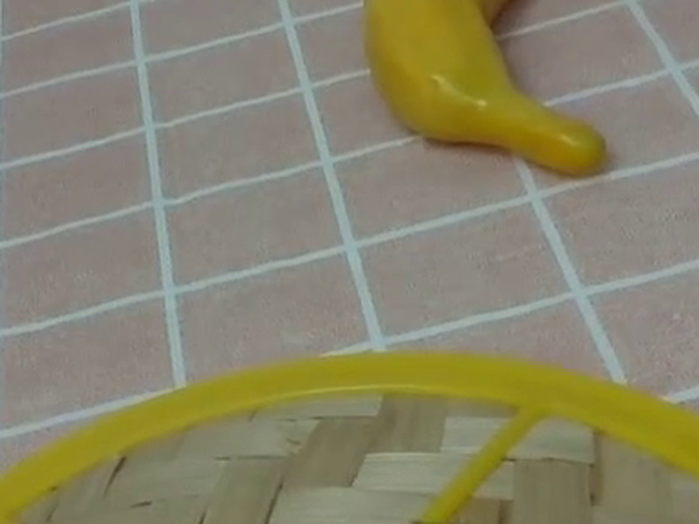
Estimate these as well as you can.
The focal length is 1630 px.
**What's the distance to point (443,40) from the camera position (cm)? Number only.**
41.0

**How far away from the viewer does point (26,89) sit (cm)? Number only.**
46.8

**Find the depth of point (416,474). Answer in cm. Number only.**
30.5

**Camera-to-point (432,383) range (cm)? Number only.**
32.5

**So how far away from us is point (548,407) in this picture (cm)? Number only.**
31.2

**In this image, is point (577,492) over 10 cm away from the camera? Yes or no?**
yes

**Is point (448,494) less than 13 cm from the camera? Yes or no?**
no

